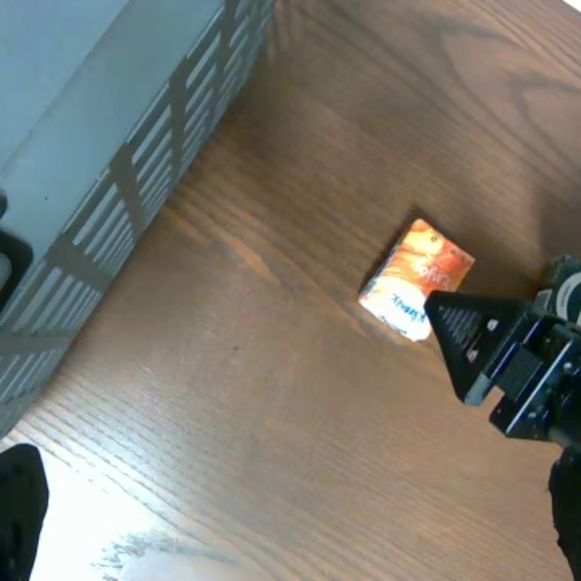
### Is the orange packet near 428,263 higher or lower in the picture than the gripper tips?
Higher.

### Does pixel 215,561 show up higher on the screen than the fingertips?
No.

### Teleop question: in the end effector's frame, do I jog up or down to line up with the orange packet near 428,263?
Down.

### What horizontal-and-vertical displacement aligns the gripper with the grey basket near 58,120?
Left by 78 mm, then up by 47 mm.

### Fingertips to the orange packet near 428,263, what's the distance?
Roughly 300 mm.

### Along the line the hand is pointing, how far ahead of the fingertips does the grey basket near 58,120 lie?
Roughly 110 mm.

